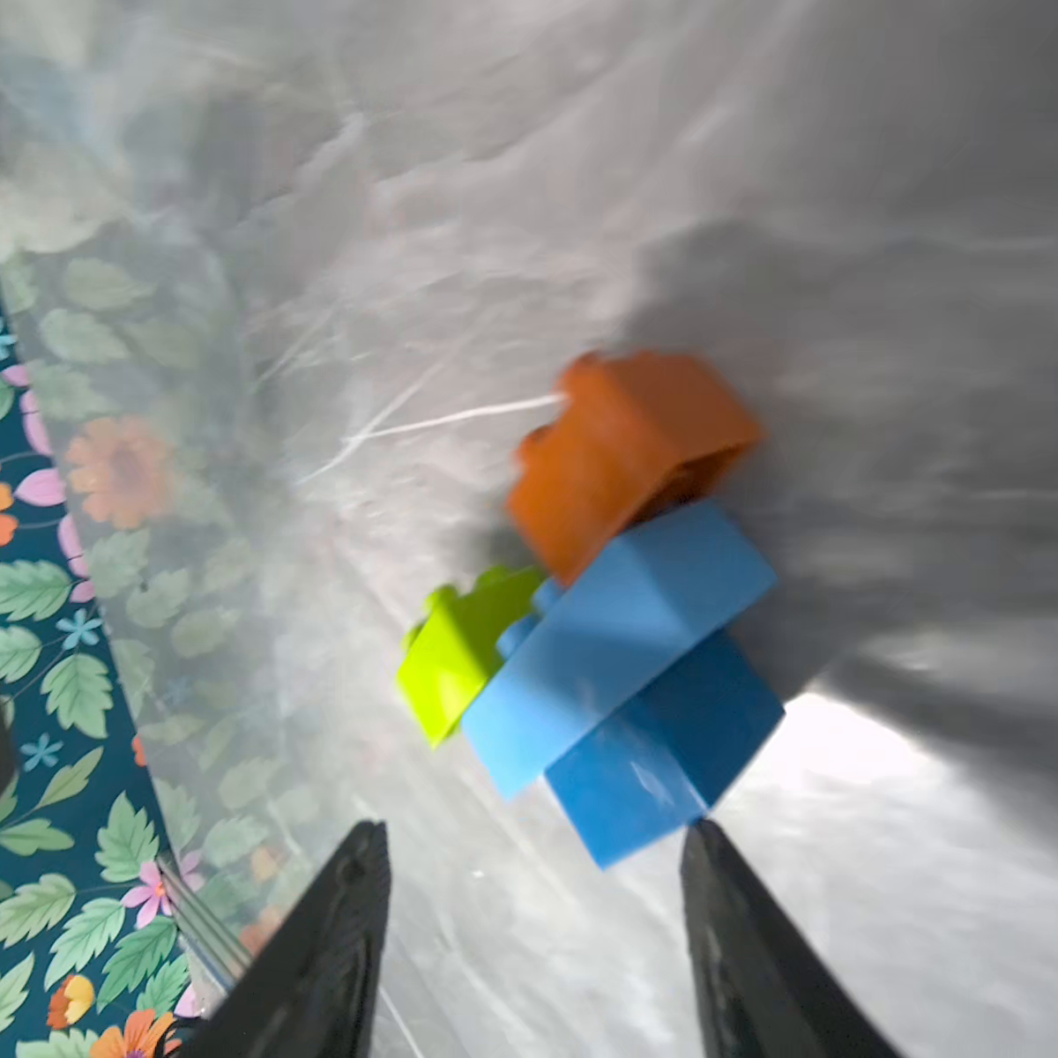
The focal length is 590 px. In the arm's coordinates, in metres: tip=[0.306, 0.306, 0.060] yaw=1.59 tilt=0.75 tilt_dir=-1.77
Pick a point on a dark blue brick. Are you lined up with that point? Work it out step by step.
Dark blue brick: at (670, 752)
Where the gripper would land if lowered straight down: (587, 789)
Offset right in the image ≈ 0.015 m
Offset up in the image ≈ 0.016 m
Image right, in the arm's axes = (cos(yaw), sin(yaw)) = (cos(1.59), sin(1.59)) = (-0.019, 1.000)
Image up, in the arm's axes = (-sin(yaw), cos(yaw)) = (-1.000, -0.019)
Move = offset right × image right + offset up × image up = 0.015 × (-0.019, 1.000) + 0.016 × (-1.000, -0.019) = (-0.016, 0.015) m
New position = tip + move = (0.306, 0.306) + (-0.016, 0.015) = (0.290, 0.321) m
Distance to move = √((-0.016)² + 0.015²) = 0.022 m
Lined up (within 0.02 m)? 0.022 ≥ 0.02, so no
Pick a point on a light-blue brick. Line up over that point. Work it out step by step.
Light-blue brick: at (623, 631)
Where the gripper would land if lowered straight down: (587, 789)
Offset right in the image ≈ 0.007 m
Offset up in the image ≈ 0.033 m
Image right, in the arm's axes = (cos(yaw), sin(yaw)) = (cos(1.59), sin(1.59)) = (-0.019, 1.000)
Image up, in the arm's axes = (-sin(yaw), cos(yaw)) = (-1.000, -0.019)
Move = offset right × image right + offset up × image up = 0.007 × (-0.019, 1.000) + 0.033 × (-1.000, -0.019) = (-0.033, 0.006) m
New position = tip + move = (0.306, 0.306) + (-0.033, 0.006) = (0.273, 0.312) m
Distance to move = √((-0.033)² + 0.006²) = 0.034 m
Lined up to begin with (within 0.02 m)? 0.034 ≥ 0.02, so no
